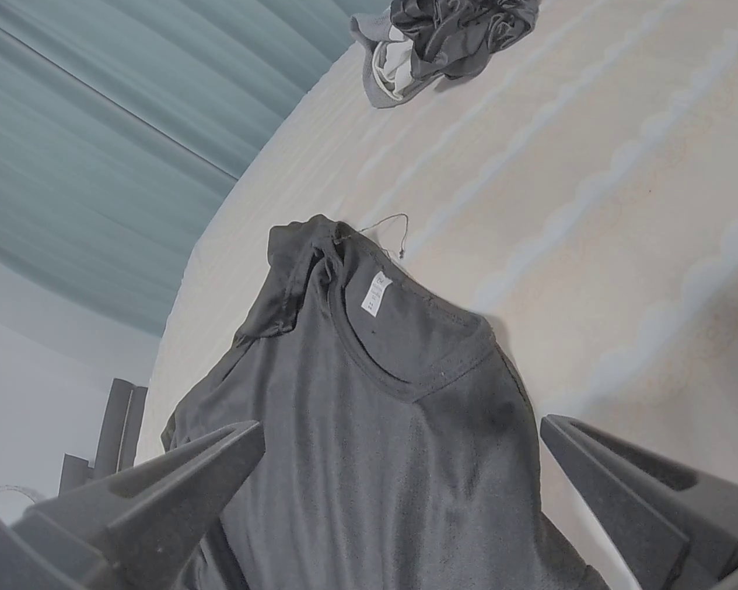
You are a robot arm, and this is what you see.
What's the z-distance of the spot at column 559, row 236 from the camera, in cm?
Somewhere near 14.4 cm.
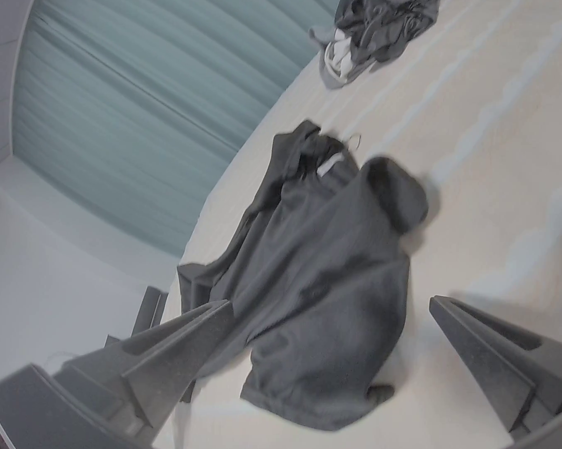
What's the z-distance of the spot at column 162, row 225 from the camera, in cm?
Somewhere near 225.4 cm.
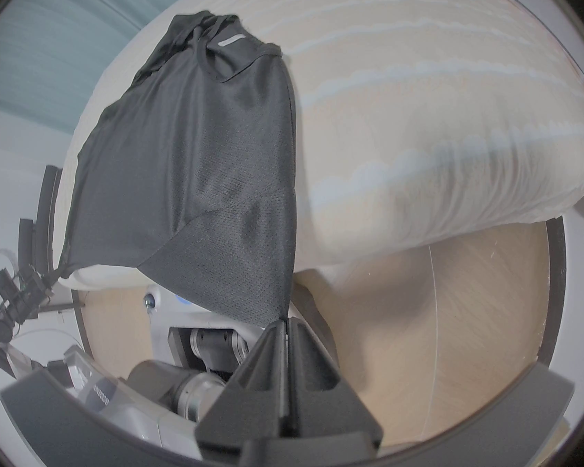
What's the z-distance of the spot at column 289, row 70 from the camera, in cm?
Somewhere near 12.4 cm.
